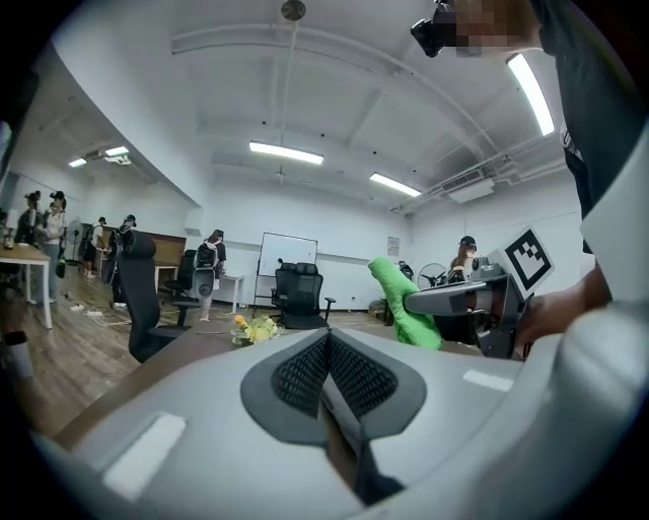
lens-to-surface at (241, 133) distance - 6.6 ft
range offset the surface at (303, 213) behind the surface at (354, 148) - 3.2 ft
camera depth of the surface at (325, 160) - 9.4 ft
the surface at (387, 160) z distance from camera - 9.2 ft
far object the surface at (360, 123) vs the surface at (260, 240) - the surface at (260, 240)
